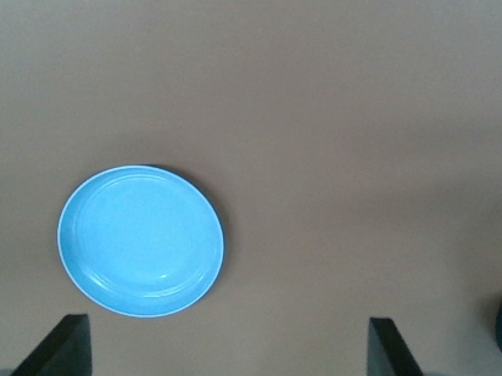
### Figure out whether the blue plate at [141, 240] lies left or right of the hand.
left

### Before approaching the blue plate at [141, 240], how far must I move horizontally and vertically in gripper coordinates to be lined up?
left: 14 cm, then down: 9 cm

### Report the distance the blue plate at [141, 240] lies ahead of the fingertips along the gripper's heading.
~41 cm

